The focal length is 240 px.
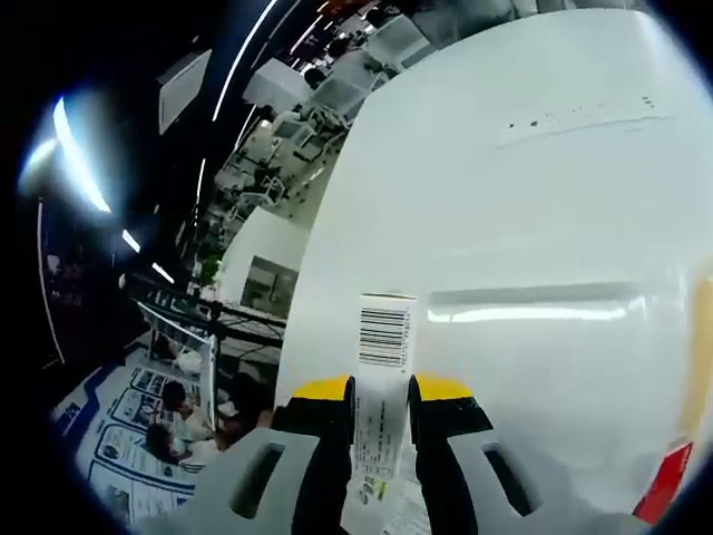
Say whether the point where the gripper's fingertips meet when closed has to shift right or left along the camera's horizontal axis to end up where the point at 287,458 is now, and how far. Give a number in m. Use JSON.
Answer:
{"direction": "left", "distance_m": 0.036}

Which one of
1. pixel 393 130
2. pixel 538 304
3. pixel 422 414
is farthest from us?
pixel 393 130

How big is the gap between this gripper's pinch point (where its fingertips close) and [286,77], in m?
3.63

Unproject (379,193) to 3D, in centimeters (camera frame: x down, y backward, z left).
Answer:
(-10.8, -31.4, -0.7)

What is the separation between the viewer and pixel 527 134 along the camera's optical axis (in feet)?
0.52

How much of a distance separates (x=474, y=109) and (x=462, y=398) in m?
0.32

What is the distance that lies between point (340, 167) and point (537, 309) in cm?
50.8

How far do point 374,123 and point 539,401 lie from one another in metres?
0.60

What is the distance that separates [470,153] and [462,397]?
228mm

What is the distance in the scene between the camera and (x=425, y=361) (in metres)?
0.16

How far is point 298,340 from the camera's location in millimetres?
316

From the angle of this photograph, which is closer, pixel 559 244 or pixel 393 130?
pixel 559 244

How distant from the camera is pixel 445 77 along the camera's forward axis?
346mm

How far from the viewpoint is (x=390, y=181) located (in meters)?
0.31

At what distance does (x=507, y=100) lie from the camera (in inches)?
7.61

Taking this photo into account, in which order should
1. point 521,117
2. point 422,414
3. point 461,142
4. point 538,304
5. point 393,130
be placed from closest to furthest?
1. point 422,414
2. point 538,304
3. point 521,117
4. point 461,142
5. point 393,130

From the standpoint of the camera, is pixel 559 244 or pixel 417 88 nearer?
pixel 559 244

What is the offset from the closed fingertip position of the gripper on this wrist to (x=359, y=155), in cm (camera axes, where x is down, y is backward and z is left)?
(-30.0, -32.7, 4.4)

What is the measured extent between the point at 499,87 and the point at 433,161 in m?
0.16

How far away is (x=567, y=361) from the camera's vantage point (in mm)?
87

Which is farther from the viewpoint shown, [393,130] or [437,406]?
[393,130]

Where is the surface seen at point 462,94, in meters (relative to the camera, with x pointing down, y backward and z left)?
(-0.276, -0.271, -0.137)

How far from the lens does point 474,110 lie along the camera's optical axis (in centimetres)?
23.5

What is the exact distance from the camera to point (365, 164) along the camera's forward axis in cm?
40.2

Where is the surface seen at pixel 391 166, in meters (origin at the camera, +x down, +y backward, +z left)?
(-0.154, -0.323, -0.025)

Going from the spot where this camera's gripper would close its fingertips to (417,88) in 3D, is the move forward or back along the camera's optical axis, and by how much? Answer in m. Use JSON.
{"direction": "forward", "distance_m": 0.292}

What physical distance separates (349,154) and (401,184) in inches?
11.92
